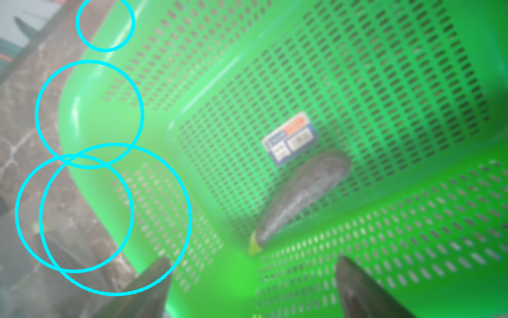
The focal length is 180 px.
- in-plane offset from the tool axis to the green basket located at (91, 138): Left by 14.5cm, up by 3.6cm.
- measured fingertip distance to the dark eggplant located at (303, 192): 9.7cm.
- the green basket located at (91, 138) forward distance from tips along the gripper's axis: 8.8cm.
